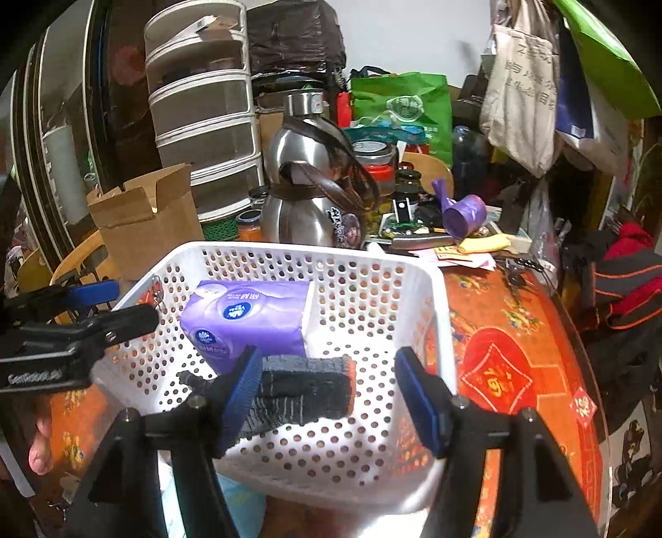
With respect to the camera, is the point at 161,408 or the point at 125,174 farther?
the point at 125,174

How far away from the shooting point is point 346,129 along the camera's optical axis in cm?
79.6

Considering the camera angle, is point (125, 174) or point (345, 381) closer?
point (345, 381)

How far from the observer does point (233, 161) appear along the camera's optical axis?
45.3 centimetres

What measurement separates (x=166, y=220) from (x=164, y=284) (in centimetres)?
17.0

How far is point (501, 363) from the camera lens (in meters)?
0.258

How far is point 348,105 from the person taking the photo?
2.720ft

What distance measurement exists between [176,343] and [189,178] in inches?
11.97

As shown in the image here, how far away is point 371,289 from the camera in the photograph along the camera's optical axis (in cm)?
25.8

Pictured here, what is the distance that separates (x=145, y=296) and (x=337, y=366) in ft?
0.724

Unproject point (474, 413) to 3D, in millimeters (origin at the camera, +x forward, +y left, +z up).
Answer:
(68, -50, -44)

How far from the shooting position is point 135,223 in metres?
0.344

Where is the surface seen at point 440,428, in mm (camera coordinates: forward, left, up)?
(67, -37, -47)

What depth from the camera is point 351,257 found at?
0.244m

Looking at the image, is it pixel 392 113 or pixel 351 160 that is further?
pixel 392 113

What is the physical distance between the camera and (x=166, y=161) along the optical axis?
1.363 ft

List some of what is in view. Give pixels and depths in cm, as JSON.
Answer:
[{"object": "purple tissue pack", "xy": [248, 319], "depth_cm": 20.2}, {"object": "white perforated basket", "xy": [439, 330], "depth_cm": 16.0}, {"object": "orange cuff", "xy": [352, 387], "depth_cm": 20.6}]

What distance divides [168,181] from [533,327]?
62.9 centimetres
